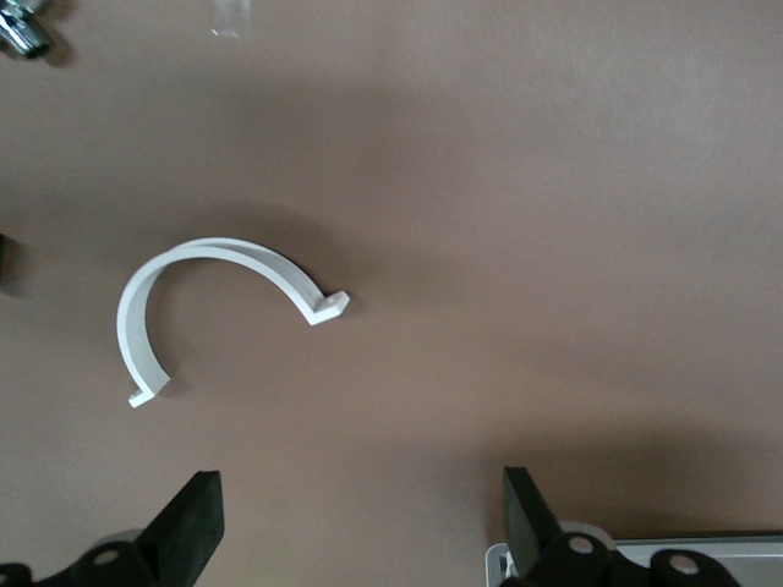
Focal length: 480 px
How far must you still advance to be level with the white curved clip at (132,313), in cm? The white curved clip at (132,313): 19.4 cm.
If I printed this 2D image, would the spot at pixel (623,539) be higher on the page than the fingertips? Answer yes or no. No.
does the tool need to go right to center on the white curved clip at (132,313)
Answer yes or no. No.
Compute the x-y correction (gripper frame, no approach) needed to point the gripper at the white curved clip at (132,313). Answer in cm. Move 18.8 cm left and 3.4 cm up.
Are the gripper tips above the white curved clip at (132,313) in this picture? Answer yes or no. No.
